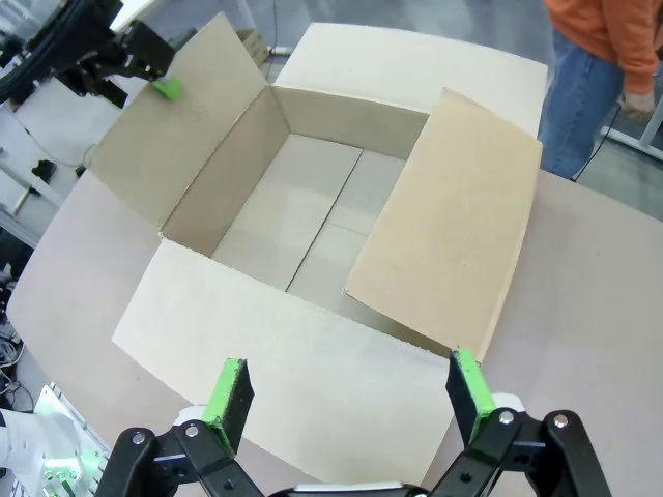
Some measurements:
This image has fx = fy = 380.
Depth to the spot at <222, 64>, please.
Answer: Approximately 38.9 centimetres.
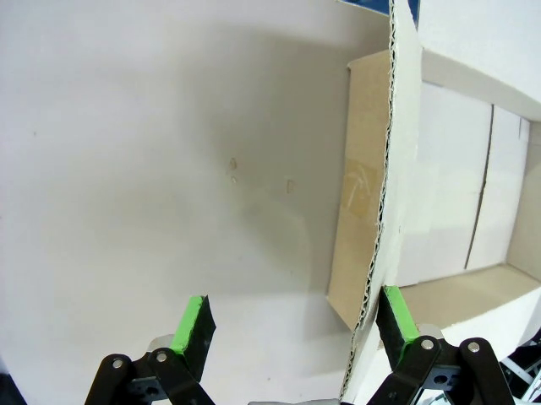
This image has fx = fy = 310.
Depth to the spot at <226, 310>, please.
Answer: Approximately 30.7 centimetres.
